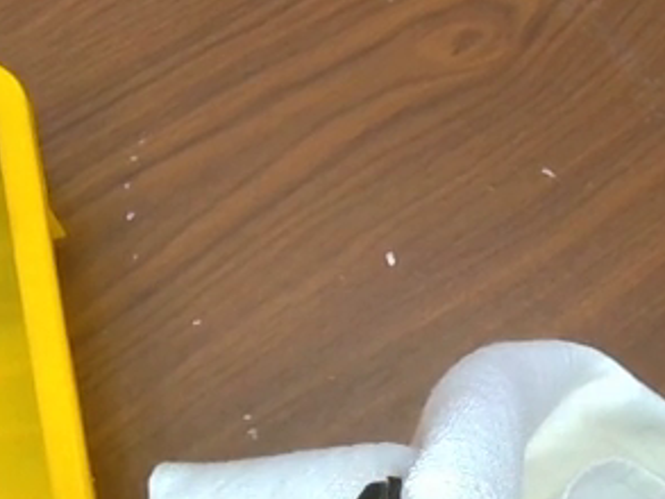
[INFO] distance from camera to the point at (x=194, y=307): 376 mm
[INFO] closer: the point at (x=17, y=168) or the point at (x=321, y=48): the point at (x=17, y=168)
[INFO] Distance (the point at (x=119, y=282), the point at (x=627, y=116)): 244 mm
[INFO] closer to viewer the point at (x=293, y=402) vs the point at (x=627, y=116): the point at (x=293, y=402)
[INFO] the point at (x=119, y=282) camera depth: 379 mm
[INFO] the point at (x=237, y=5) depth: 433 mm
[INFO] est. distance the point at (x=17, y=168) to the point at (x=293, y=402): 132 mm
